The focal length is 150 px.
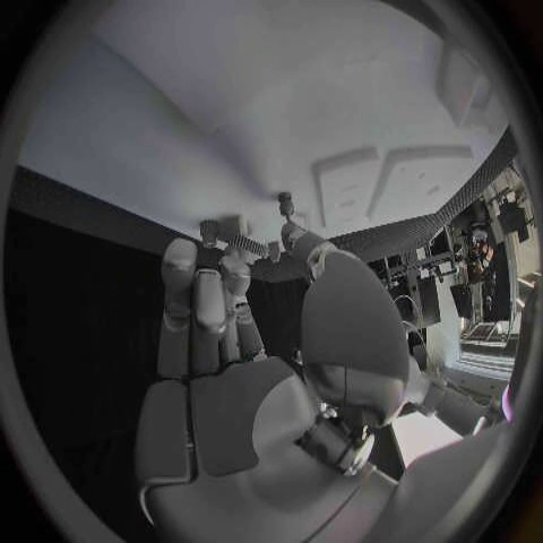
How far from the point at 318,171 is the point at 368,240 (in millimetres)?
260

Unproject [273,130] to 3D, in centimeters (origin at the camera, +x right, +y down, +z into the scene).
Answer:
(0.4, -6.7, 7.6)

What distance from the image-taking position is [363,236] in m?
0.27

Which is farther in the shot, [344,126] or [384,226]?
[384,226]

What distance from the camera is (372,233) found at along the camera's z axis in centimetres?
25.2

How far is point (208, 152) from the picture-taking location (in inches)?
3.25

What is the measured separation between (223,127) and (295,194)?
0.09 meters

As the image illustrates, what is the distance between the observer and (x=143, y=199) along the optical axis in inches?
4.02

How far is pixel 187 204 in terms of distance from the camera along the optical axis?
12.5 cm

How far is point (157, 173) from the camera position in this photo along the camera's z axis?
85 millimetres

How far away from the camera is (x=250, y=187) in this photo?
12.2 centimetres

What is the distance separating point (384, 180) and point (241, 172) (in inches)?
5.09

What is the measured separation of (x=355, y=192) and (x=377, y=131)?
0.06 m

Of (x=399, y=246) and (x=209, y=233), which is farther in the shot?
(x=399, y=246)

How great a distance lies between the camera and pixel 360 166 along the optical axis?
94 millimetres

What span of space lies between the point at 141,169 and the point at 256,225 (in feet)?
0.43

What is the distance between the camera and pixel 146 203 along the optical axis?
10.7cm

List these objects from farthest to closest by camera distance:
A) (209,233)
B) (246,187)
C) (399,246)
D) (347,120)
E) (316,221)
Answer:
1. (399,246)
2. (316,221)
3. (209,233)
4. (246,187)
5. (347,120)

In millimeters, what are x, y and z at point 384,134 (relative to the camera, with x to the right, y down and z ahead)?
(79, -74, 69)

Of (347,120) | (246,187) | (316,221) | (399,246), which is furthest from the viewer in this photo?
(399,246)

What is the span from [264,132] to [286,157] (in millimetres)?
25

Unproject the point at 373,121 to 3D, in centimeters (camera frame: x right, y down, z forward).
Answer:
(6.5, -7.3, 6.2)

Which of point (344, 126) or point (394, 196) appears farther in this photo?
point (394, 196)
